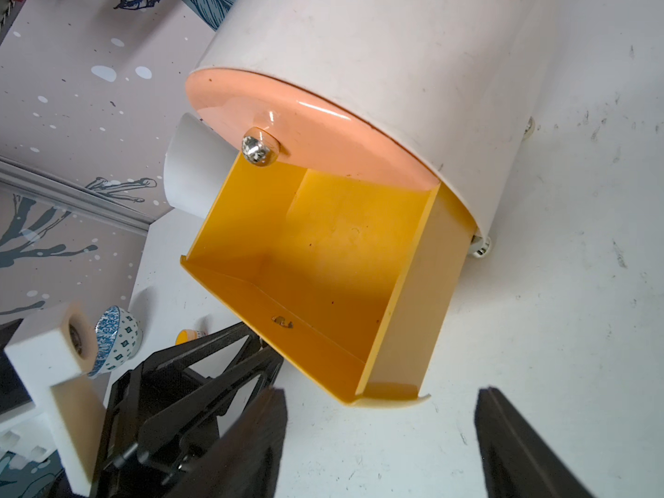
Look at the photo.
Query: quick check: the yellow drawer at (330, 257) left or right of the tool tip
Result: left
Query: Tell me whether the jaws would still fall short of the yellow drawer at (330, 257) once pushed 0.4 m along their axis. True or false?
Result: False.
